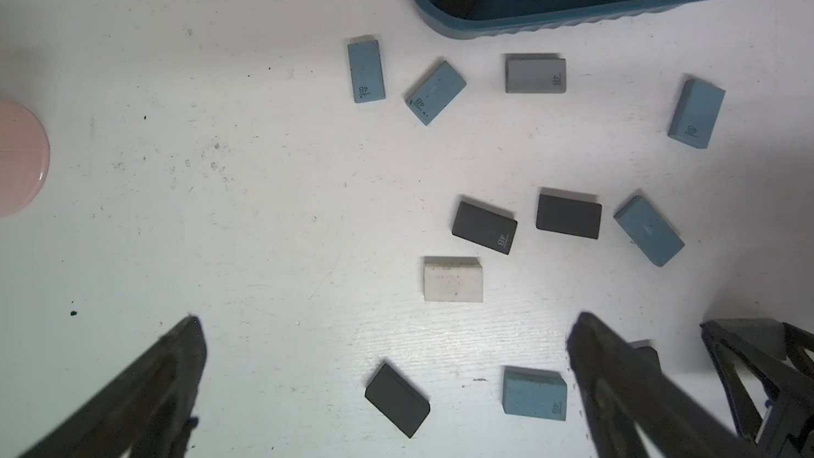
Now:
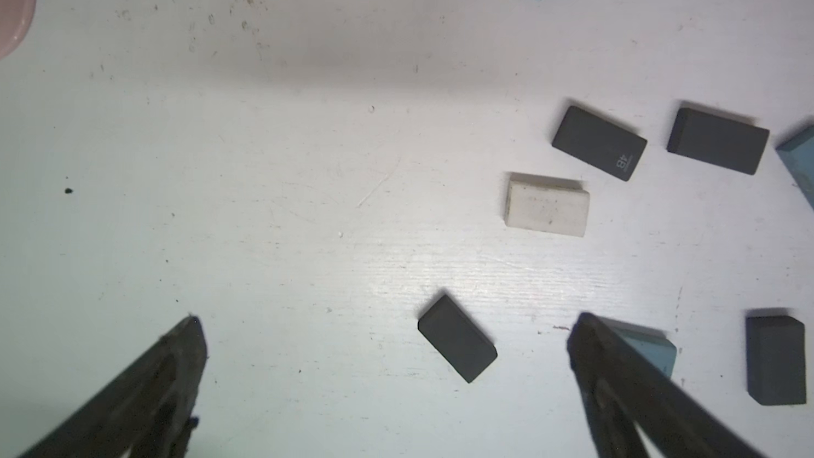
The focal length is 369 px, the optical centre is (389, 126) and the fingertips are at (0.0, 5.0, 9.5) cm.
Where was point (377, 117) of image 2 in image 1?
[319, 224]
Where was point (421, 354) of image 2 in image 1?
[371, 418]
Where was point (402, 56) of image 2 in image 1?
[334, 176]
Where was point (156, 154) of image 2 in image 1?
[145, 274]
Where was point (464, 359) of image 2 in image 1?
[404, 417]
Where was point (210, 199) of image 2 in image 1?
[191, 306]
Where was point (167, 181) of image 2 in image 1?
[155, 295]
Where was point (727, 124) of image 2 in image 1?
[572, 203]
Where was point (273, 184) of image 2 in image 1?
[242, 287]
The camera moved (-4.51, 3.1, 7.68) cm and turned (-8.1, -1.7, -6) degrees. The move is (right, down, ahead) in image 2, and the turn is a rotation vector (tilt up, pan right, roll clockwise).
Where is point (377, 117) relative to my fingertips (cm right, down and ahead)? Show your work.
Same point in image 1: (319, 224)
Lens distortion: small
Without the rotation = (319, 224) rotated by (8.1, 1.7, 6) degrees = (325, 163)
Disparity in x = 325 - 377 = -52 px
Pixels from centre = 325 - 389 = -64 px
Depth = (focal length * move right - pixels from centre * move ahead) / disparity = (369 * (-4.51) - (-64) * 7.68) / (-52) = (-1664.19 - (-491.52)) / (-52) = -1172.67 / (-52) = 22.6 cm
Right of the camera = (x - centre x) * depth / focal length = (377 - 389) * 22.6 / 369 = -0.7 cm
Down from the camera = (y - centre y) * depth / focal length = (117 - 126) * 22.6 / 369 = -0.6 cm
From the fingertips = (right, down, depth) - fingertips = (-0.7, -0.6, 22.6) - (0.0, 5.0, 9.5) = (-0.7, -5.6, 13.1) cm
Between the fingers? no
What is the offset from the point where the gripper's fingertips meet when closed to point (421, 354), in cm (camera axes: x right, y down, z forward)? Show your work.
Same point in image 1: (371, 418)
Lens distortion: small
Without the rotation = (371, 418) rotated by (8.1, 1.7, 6) degrees = (358, 338)
Disparity in x = 358 - 421 = -63 px
Pixels from centre = 358 - 389 = -31 px
Depth = (focal length * move right - pixels from centre * move ahead) / disparity = (369 * (-4.51) - (-31) * 7.68) / (-63) = (-1664.19 - (-238.08)) / (-63) = -1426.11 / (-63) = 22.6 cm
Right of the camera ~ 2.0 cm
Down from the camera ~ 13.1 cm
From the fingertips = (right, down, depth) - fingertips = (2.0, 13.1, 22.6) - (0.0, 5.0, 9.5) = (2.0, 8.1, 13.1) cm
Between the fingers? no
